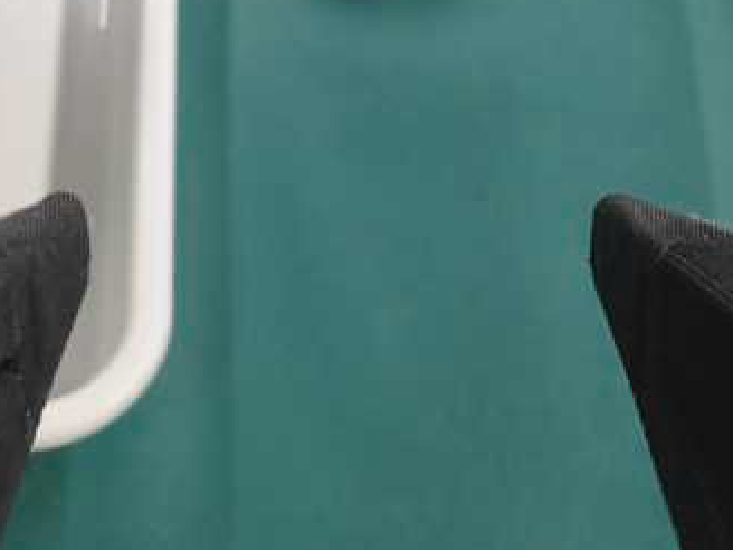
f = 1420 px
What's the spatial distance between pixel <369, 226> and pixel <709, 103>? (Unit: centimeters) Return JSON.
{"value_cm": 10.8}
how far apart pixel <336, 434> and pixel <103, 7>
(Unit: centimeters) Return JSON.
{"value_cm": 16.1}
What's the depth to pixel <369, 226>? (Unit: centimeters) Return JSON.
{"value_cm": 39.8}
ok so pixel <336, 434> and pixel <658, 363>, which one is further away from the camera in this shot
Return JSON.
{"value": "pixel <336, 434>"}
how far is it pixel <126, 463> to pixel <658, 363>
(Unit: centimeters) Return JSON.
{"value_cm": 23.9}
